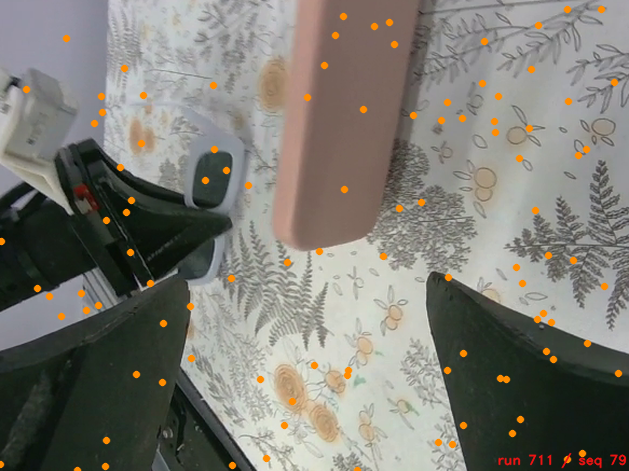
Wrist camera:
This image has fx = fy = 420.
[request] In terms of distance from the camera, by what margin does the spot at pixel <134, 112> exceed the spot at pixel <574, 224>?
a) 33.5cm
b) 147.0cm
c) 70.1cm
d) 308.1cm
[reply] a)
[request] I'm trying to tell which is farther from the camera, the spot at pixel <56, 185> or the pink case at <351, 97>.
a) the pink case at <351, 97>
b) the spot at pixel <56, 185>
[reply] b)
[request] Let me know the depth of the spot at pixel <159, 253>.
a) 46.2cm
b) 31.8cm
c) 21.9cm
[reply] b)
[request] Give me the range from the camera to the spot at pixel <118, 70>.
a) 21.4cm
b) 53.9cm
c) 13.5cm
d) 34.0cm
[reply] b)
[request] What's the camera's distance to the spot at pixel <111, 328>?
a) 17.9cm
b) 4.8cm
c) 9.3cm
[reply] c)
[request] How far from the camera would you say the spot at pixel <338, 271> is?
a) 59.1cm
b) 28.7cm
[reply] b)
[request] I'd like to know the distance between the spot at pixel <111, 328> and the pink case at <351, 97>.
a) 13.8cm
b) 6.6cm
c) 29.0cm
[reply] a)
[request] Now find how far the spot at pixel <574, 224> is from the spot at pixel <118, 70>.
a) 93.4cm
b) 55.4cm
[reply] b)
